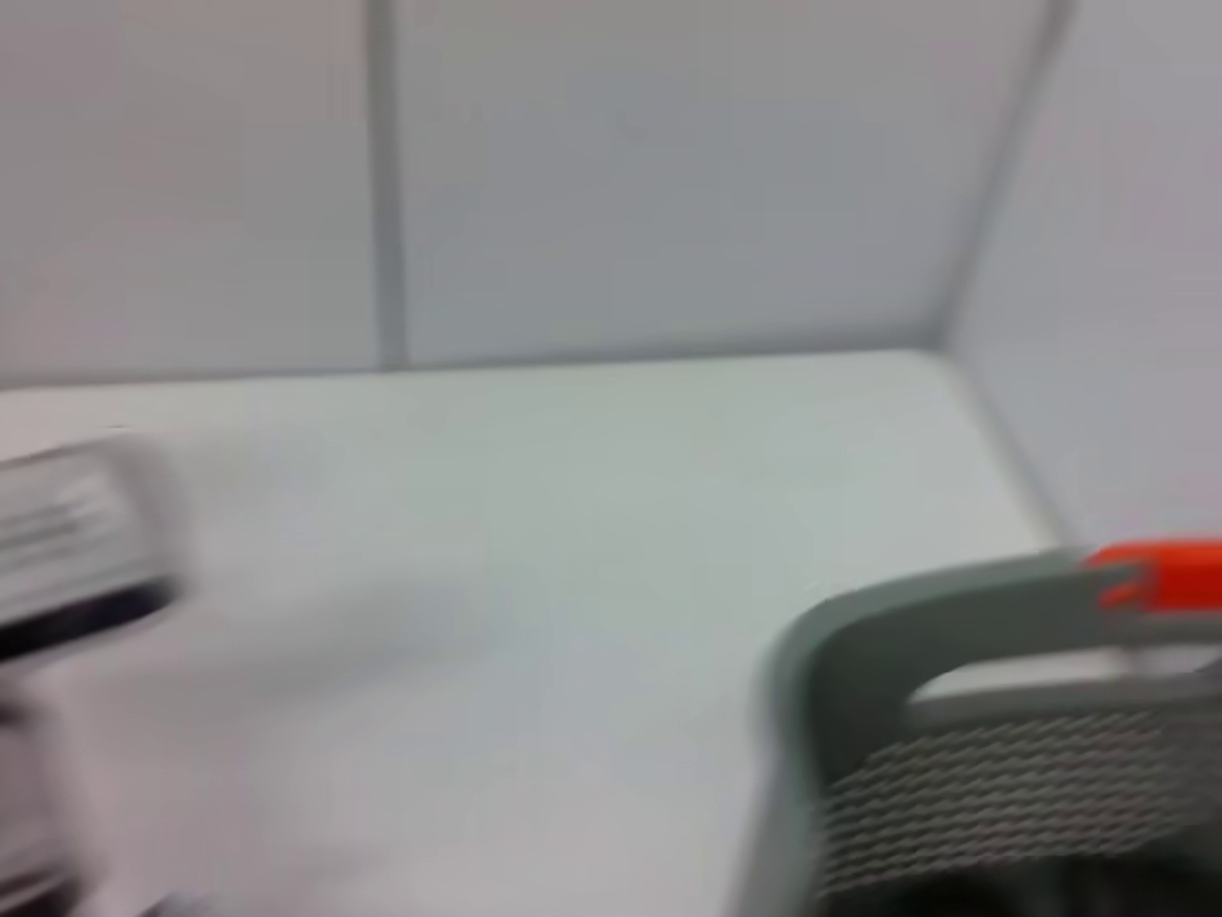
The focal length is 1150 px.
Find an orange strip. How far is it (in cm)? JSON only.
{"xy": [1156, 570], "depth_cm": 35.3}
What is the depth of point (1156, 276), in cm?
56.9
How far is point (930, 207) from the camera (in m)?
0.667
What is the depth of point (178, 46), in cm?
53.5
